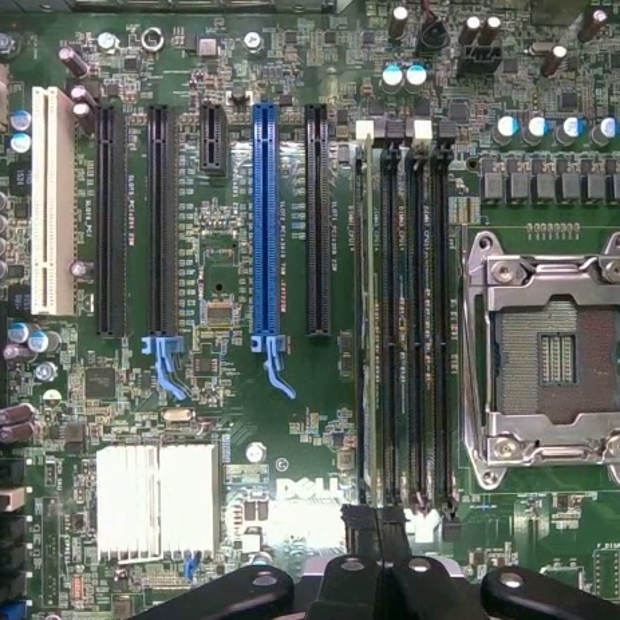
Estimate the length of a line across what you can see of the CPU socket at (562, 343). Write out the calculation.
Real size ≈ 8.3 cm
Edges: (560, 256), (566, 463)
Size in pixels = √((566 − 560)² + (463 − 256)²) = 207 px
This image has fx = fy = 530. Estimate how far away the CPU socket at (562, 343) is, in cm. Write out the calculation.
Distance = focal length × real size ÷ size in pixels = 530 × 8.3 ÷ 207 = 21.3 cm
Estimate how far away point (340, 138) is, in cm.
21.5
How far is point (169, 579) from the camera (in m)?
0.209
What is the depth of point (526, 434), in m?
0.209
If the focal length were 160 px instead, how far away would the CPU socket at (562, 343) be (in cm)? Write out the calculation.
Distance = focal length × real size ÷ size in pixels = 160 × 8.3 ÷ 207 = 6.4 cm
